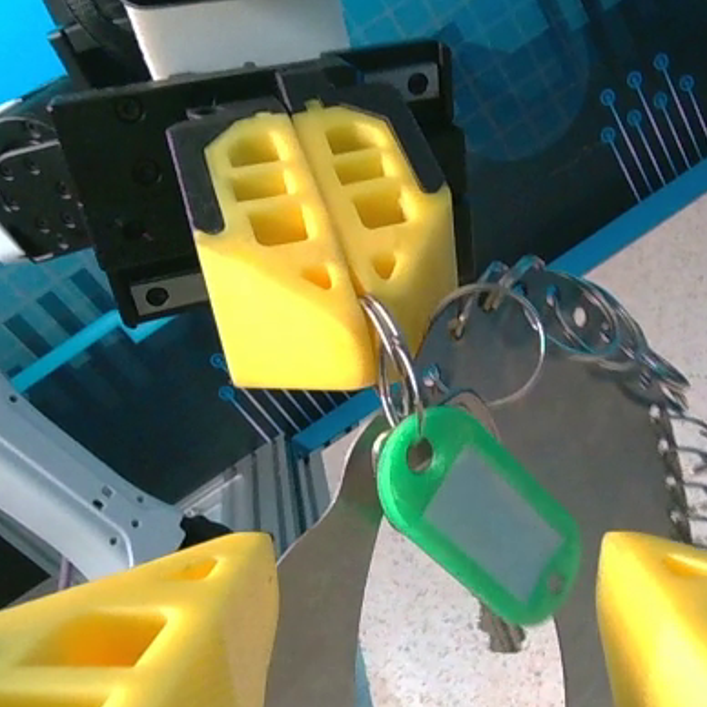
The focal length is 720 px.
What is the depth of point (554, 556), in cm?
13.0
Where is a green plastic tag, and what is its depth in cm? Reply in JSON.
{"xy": [456, 494], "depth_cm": 12.1}
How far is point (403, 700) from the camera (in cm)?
49.1
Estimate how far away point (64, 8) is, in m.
0.23
